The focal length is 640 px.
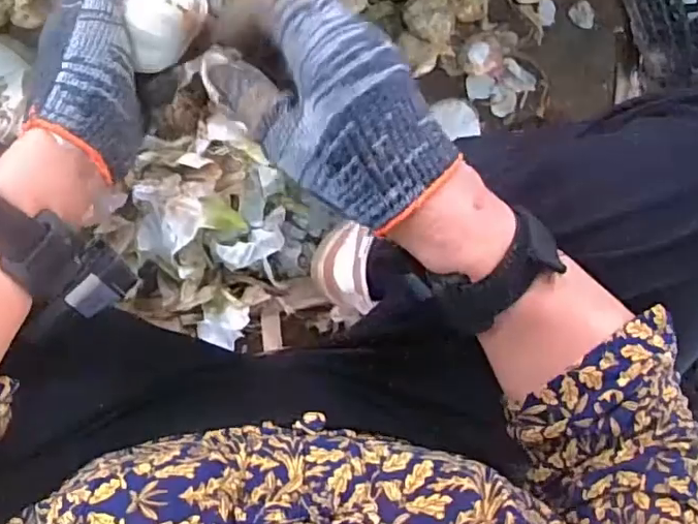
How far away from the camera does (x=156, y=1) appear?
0.278 meters

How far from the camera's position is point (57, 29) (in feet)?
0.857

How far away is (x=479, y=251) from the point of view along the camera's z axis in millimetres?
292

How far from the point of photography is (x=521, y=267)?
0.298 metres

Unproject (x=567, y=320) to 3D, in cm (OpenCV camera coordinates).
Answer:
(11.2, 3.2, 30.5)

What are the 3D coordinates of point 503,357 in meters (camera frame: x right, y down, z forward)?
(0.083, 0.050, 0.320)

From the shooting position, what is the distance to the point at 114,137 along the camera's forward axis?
0.284m

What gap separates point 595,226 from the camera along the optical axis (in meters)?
0.317

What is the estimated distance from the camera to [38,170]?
0.260 meters

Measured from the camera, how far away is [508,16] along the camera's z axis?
2.173ft

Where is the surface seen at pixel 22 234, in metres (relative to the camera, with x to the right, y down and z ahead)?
(-0.145, -0.010, 0.258)

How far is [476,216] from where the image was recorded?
0.294 metres
